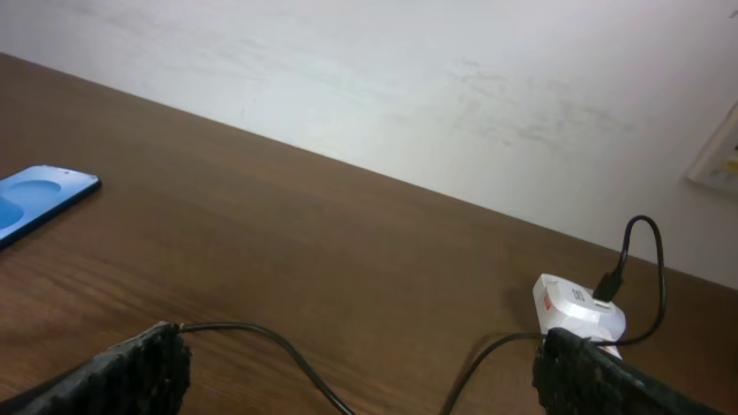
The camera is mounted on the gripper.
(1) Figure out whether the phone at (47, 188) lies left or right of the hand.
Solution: left
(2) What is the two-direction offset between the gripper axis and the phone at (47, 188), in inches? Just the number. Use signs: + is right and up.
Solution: (-12.9, -2.7)
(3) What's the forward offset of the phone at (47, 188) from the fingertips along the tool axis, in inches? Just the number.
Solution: 11.0
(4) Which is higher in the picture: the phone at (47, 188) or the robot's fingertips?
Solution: the phone at (47, 188)
